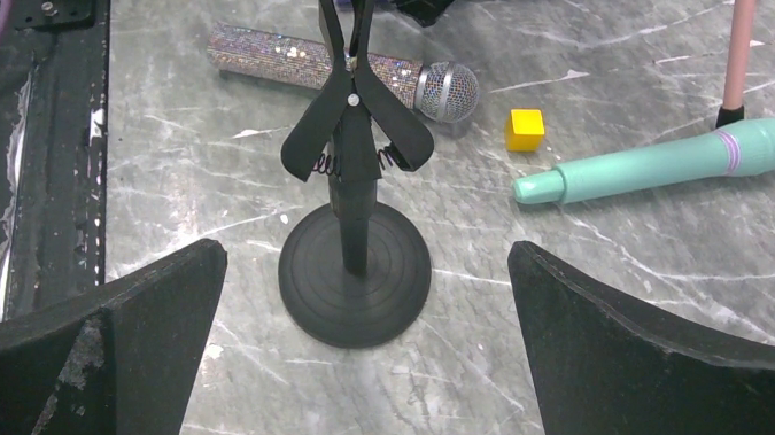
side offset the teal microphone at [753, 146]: Right: 29.4cm
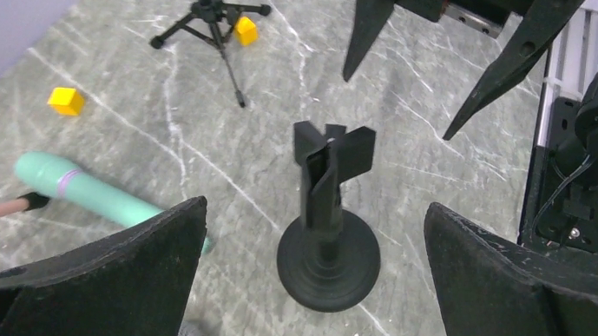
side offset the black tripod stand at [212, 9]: Left: 14.2cm
